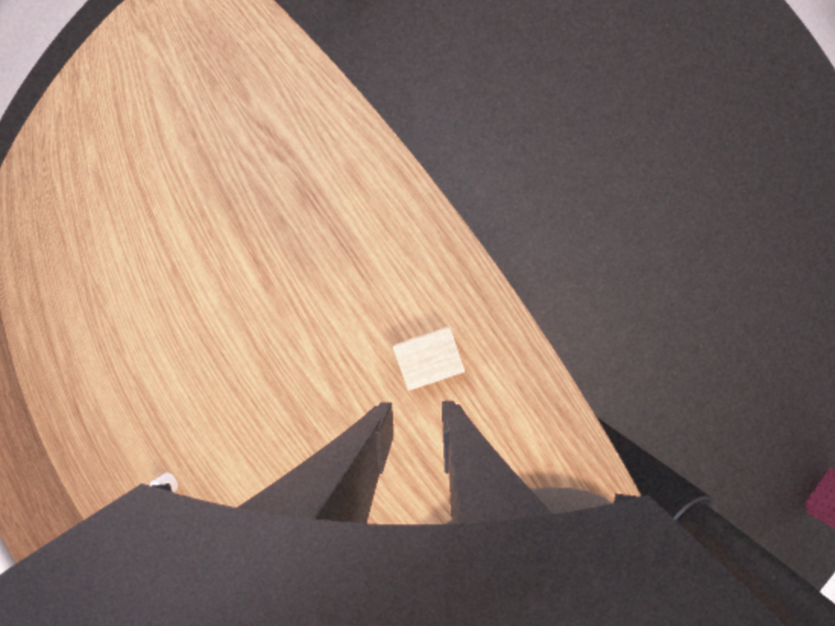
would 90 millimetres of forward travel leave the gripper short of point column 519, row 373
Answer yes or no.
Yes
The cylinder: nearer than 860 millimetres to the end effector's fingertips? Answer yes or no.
Yes
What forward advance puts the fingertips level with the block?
Something like 125 millimetres.
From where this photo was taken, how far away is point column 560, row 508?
Approximately 295 millimetres.
